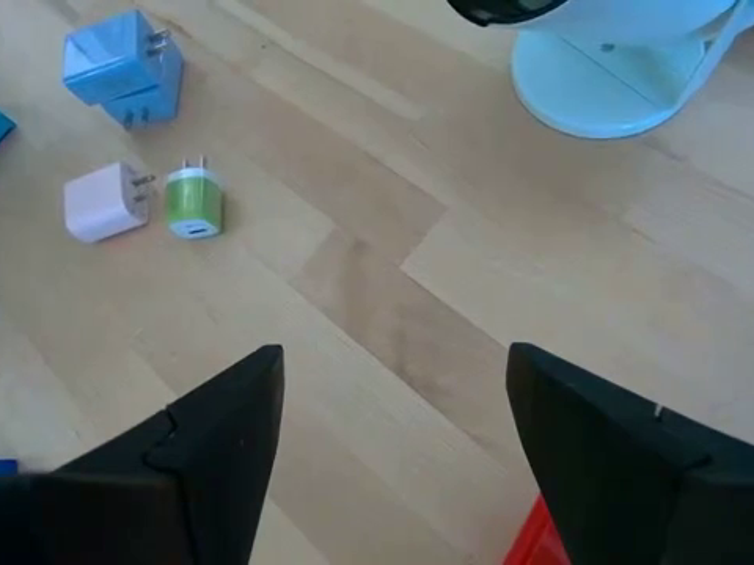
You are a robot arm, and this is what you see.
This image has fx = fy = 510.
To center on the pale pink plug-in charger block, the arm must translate left.
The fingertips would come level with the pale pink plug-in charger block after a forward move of 22 cm.
